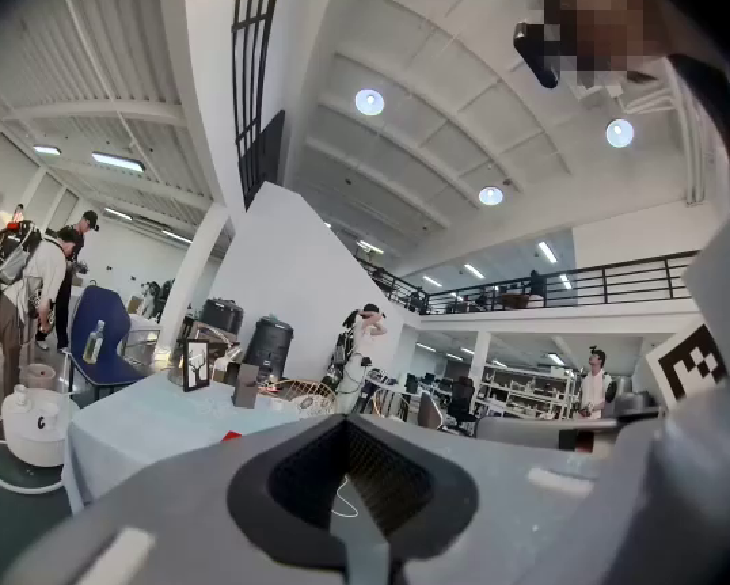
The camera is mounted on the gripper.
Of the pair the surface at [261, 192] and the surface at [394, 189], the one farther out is the surface at [394, 189].
